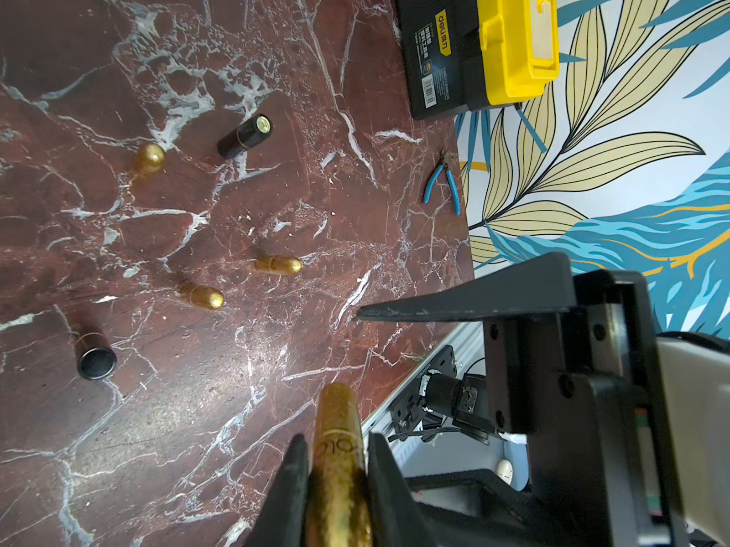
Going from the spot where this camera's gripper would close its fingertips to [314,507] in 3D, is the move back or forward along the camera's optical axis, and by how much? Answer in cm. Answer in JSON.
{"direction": "back", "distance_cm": 2.9}

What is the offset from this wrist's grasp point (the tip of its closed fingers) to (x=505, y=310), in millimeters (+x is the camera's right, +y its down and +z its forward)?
(60, -37, 24)

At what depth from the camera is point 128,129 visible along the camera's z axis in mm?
244

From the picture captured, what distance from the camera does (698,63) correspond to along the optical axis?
1.529 ft

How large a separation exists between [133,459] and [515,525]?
304mm

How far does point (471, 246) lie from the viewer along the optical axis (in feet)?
2.353

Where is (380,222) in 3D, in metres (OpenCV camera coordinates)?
(0.022, -0.075, 0.486)

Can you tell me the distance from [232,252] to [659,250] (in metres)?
0.678

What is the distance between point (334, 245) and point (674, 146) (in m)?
0.535

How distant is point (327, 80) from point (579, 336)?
399 millimetres

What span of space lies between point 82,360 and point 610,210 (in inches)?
29.39

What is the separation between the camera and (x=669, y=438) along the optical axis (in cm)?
11.5

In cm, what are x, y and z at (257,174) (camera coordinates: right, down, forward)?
(-12.1, -10.4, 33.3)

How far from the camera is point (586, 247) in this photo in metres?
0.628

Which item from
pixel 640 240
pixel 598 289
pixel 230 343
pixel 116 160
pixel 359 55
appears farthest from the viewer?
pixel 640 240

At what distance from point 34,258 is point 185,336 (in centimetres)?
12.6

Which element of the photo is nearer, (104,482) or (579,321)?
(579,321)

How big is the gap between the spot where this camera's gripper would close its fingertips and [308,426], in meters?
0.338

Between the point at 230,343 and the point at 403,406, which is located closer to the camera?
the point at 230,343

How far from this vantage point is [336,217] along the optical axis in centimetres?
42.0

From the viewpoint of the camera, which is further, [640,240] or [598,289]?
[640,240]

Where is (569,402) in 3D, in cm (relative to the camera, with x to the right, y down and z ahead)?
(7.5, 4.5, 12.1)

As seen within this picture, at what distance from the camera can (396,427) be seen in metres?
0.522

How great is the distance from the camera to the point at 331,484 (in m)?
0.077

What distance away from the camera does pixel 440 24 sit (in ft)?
1.496

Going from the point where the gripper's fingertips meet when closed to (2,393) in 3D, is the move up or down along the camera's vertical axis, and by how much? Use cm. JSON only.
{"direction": "down", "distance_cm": 3.1}

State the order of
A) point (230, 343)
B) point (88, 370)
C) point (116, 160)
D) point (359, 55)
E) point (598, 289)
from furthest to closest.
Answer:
point (359, 55) → point (230, 343) → point (116, 160) → point (88, 370) → point (598, 289)
